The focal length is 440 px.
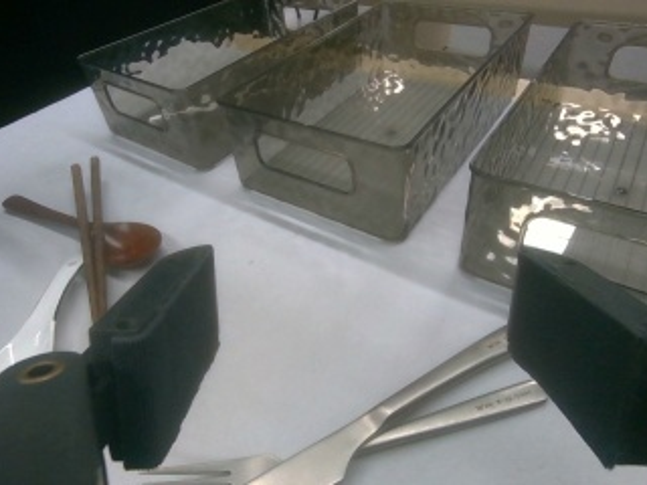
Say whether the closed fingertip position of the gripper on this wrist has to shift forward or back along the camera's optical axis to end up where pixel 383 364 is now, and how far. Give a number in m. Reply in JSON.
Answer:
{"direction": "forward", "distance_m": 0.126}

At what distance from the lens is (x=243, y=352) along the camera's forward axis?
0.826ft

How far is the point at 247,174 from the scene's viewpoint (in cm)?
35.1

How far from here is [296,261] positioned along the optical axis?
300mm

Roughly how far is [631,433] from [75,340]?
28.3cm

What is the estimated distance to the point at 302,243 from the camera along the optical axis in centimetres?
31.3

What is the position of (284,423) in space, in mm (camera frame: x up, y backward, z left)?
(-91, -220, 20)

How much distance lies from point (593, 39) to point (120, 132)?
17.62 inches

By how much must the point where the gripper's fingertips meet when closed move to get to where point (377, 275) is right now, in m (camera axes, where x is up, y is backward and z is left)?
(-0.015, -0.172, -0.026)

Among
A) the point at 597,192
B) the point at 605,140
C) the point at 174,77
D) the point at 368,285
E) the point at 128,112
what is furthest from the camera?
the point at 174,77

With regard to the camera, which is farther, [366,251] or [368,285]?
[366,251]

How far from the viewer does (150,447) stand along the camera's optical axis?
0.226 ft

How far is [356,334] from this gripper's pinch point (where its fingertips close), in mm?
149

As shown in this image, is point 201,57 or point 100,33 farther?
point 100,33

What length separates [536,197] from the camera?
0.22 metres

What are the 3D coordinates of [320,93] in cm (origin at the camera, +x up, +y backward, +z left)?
(14.3, -42.2, 0.3)

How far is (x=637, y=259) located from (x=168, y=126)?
360 mm

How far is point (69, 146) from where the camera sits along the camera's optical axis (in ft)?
1.46

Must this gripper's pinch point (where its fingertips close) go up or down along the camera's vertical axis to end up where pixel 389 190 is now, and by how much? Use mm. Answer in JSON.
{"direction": "up", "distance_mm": 39}

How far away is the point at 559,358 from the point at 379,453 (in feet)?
0.47

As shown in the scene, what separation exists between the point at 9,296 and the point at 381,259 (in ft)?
0.84

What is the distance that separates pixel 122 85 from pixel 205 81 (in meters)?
0.09

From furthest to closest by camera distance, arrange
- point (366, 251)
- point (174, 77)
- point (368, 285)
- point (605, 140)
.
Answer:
1. point (174, 77)
2. point (605, 140)
3. point (366, 251)
4. point (368, 285)

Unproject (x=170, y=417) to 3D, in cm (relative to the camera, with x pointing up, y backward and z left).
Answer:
(-2.9, -7.4, 2.6)

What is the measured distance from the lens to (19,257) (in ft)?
1.08

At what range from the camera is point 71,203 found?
375 millimetres

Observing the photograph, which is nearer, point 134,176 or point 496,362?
point 496,362
